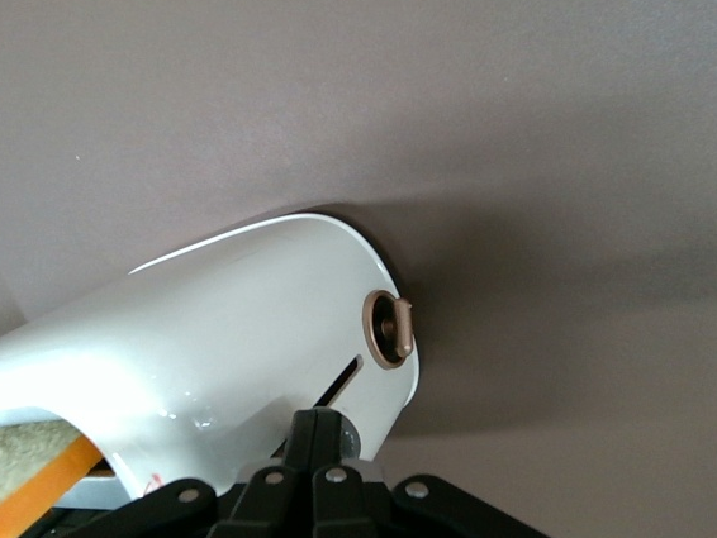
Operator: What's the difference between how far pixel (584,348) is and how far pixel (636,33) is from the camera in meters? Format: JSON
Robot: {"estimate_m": 0.054}
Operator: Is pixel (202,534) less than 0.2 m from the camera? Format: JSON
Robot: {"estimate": true}
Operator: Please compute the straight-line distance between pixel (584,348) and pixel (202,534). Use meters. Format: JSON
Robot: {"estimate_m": 0.217}
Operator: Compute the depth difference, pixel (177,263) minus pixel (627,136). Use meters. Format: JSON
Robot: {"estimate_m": 0.039}
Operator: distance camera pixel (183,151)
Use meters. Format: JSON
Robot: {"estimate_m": 0.307}
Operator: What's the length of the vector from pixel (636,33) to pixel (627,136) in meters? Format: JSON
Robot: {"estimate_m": 0.040}
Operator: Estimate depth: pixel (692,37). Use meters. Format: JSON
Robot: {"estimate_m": 0.187}
